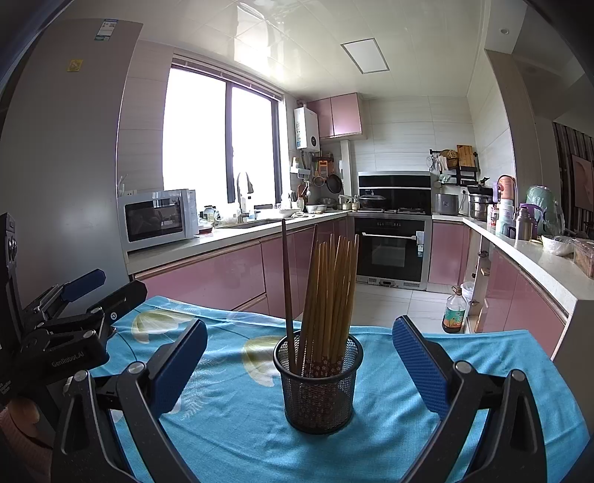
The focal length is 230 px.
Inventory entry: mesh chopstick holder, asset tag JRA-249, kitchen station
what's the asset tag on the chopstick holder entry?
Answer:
Asset tag JRA-249
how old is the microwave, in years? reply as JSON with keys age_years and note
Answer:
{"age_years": null, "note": "can't tell the microwave's age from a photo"}
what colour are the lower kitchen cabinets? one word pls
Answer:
Pink
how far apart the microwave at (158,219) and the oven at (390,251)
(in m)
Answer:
~2.12m
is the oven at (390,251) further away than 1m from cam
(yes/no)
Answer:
yes
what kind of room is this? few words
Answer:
A home kitchen
